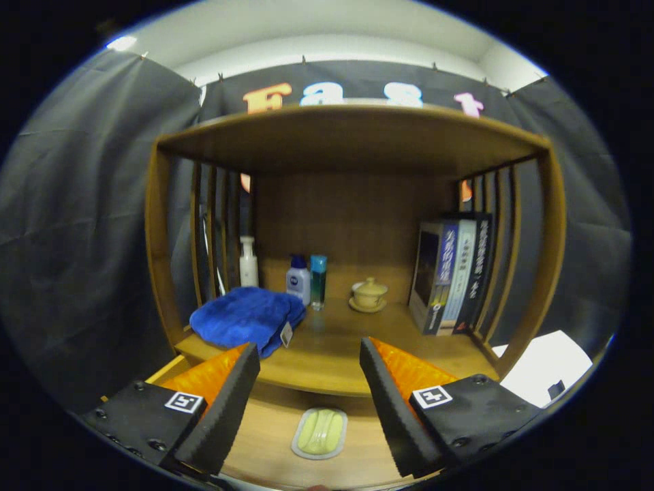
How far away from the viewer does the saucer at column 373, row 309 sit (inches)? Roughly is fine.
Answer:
The depth is 20 in.
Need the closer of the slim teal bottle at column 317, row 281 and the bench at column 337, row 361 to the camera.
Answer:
Pretty sure it's the bench.
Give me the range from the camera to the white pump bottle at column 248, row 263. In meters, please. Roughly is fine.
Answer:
Maybe 0.52 m.
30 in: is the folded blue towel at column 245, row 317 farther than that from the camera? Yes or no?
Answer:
No
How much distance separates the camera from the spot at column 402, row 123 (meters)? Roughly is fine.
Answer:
0.23 m, roughly.
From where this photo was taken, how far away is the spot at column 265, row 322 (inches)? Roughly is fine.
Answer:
13 in from the camera.
